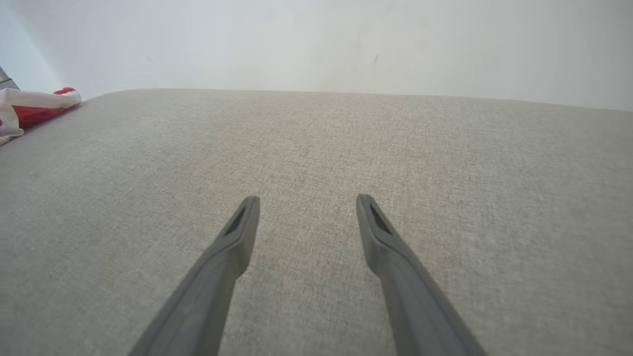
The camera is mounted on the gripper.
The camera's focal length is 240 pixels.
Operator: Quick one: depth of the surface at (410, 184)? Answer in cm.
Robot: 14.3 centimetres
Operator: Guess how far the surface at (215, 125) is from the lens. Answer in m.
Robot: 0.239 metres
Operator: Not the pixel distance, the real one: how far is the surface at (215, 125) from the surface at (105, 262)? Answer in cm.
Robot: 15.5 centimetres
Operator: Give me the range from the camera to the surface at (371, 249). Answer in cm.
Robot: 8.8 centimetres
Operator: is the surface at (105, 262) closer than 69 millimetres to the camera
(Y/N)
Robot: N
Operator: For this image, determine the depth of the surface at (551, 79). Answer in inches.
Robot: 14.2 inches
